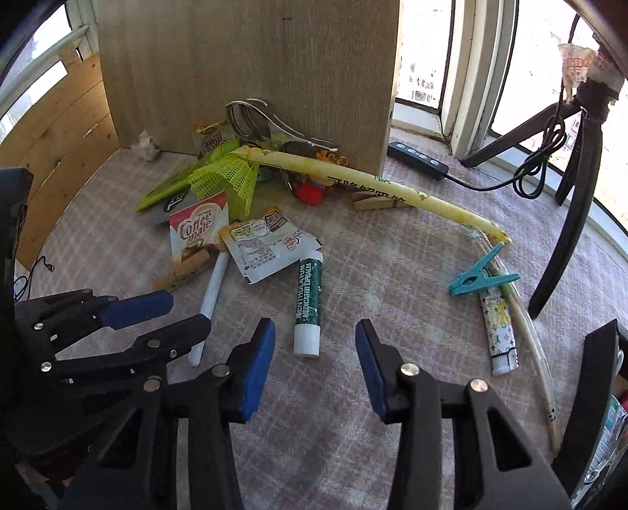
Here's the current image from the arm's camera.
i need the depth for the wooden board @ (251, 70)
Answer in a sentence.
I'd estimate 6.0 inches.

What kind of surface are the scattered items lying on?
They are lying on a greyish surface with a faint woven or checked pattern.

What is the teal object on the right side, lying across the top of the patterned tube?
Clothespin

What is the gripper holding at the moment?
Nothing, its jaws are open and empty.

